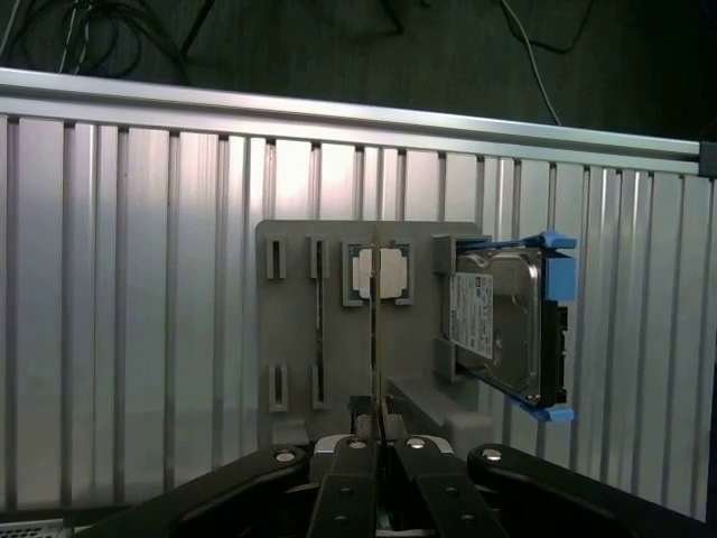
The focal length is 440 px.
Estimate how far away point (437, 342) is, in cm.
40.5
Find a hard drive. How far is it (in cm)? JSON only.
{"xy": [506, 330], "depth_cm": 30.1}
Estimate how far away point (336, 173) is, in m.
0.400
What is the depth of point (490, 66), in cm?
133.0
